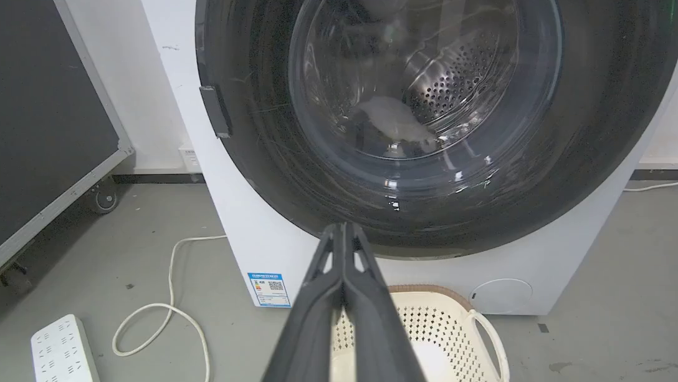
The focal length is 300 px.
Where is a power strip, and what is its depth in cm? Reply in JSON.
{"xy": [68, 381], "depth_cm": 55.9}
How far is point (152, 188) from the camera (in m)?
1.16
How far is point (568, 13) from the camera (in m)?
0.28
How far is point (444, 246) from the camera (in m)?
0.44
